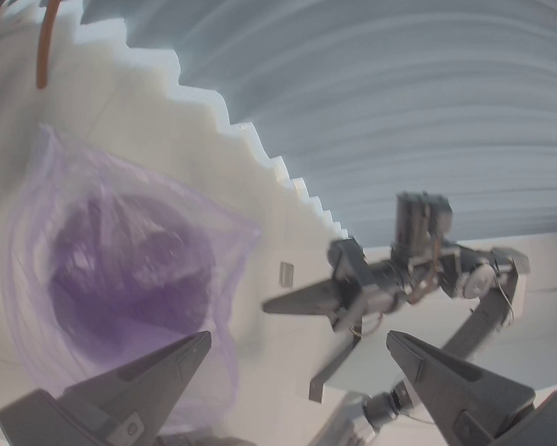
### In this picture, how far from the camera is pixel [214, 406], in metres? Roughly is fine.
0.41 m

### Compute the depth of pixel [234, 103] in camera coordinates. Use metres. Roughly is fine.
0.58 m

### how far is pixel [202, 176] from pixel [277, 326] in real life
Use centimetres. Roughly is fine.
66 cm

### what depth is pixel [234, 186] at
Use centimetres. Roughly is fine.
66 cm

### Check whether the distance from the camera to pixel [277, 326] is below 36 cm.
No

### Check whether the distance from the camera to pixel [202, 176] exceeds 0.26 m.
Yes

